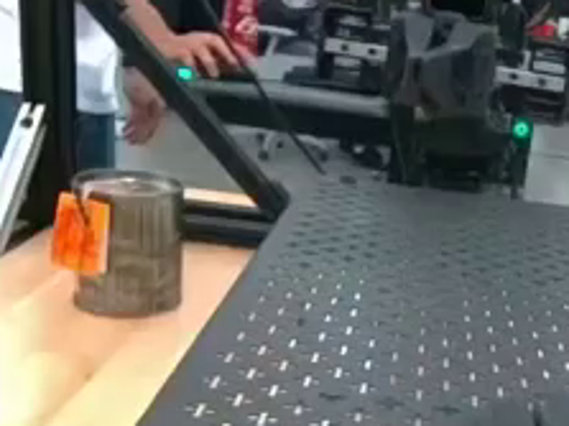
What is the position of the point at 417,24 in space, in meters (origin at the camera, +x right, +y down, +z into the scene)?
(0.091, -0.127, 0.566)

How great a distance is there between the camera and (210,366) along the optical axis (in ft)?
0.795

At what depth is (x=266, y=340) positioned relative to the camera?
26.0cm

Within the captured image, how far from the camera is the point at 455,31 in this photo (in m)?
0.551

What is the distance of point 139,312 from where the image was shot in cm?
61.8

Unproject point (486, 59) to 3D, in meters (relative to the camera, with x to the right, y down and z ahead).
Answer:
(0.133, -0.101, 0.542)

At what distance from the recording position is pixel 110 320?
24.00 inches

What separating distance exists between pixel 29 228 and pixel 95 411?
345 millimetres

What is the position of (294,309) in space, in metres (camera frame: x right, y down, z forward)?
(0.004, 0.033, 0.287)

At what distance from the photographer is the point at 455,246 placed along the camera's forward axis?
0.371 metres

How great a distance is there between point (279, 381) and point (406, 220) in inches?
7.31

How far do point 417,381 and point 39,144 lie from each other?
0.607 metres

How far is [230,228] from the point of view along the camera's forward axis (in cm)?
79.1

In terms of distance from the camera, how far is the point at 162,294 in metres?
0.624

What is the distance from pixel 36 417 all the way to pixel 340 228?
0.211 metres

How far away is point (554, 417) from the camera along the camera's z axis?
9.0cm

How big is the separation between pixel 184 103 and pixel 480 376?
55.8 centimetres

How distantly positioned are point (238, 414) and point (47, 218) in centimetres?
62.2
